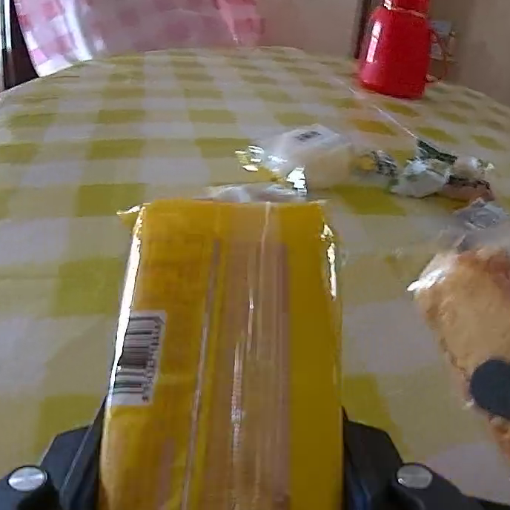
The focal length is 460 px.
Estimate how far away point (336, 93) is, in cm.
71.6
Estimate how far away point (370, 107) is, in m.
0.663
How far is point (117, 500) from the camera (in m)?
0.075
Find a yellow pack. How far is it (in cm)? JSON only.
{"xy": [222, 448], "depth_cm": 8.2}
